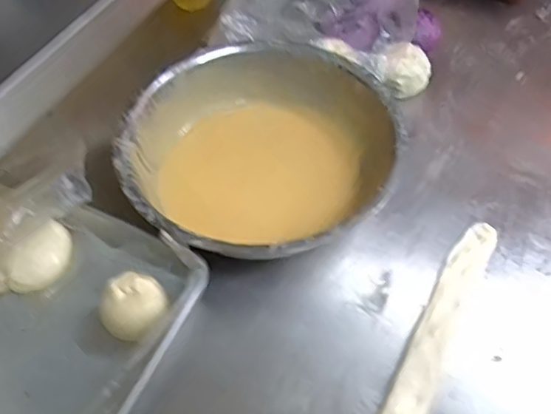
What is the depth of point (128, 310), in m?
0.532
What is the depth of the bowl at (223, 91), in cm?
65.3
